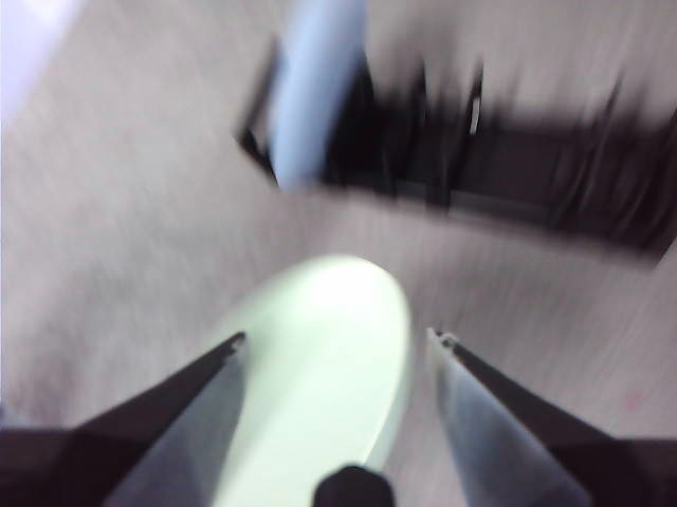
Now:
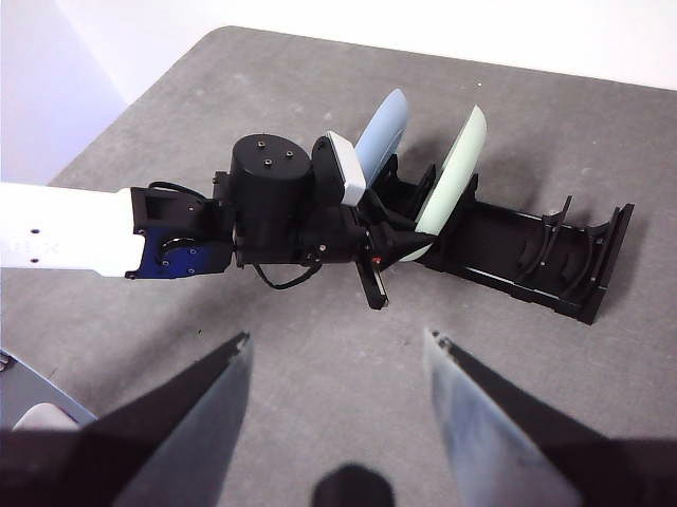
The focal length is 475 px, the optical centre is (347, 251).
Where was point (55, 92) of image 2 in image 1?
out of view
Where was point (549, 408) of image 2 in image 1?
on the gripper
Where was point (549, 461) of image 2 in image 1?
on the gripper
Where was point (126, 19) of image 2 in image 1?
out of view
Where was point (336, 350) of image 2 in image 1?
hidden
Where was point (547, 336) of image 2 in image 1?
[599, 284]
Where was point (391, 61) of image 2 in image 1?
out of view
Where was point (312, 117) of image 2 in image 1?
[260, 28]
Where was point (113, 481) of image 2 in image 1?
on the gripper
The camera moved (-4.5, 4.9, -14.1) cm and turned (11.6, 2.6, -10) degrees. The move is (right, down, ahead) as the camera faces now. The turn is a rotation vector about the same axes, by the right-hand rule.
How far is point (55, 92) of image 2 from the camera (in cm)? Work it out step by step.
Match in image 1: out of view, so can't triangulate
Depth ≈ 144.3 cm
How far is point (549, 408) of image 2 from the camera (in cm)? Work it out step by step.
Match in image 1: it moves with the camera, so can't triangulate
Depth ≈ 9.2 cm
